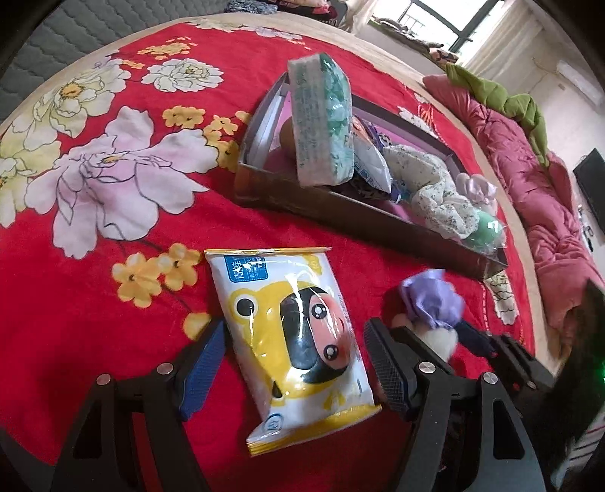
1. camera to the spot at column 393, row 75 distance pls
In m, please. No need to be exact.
0.58 meters
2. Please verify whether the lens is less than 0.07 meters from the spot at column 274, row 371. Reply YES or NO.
NO
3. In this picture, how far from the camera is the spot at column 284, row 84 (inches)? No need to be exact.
10 inches
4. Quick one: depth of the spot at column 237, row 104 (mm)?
197 millimeters
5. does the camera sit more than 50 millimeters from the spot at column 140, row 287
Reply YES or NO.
YES
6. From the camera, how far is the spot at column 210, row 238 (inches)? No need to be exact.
5 inches
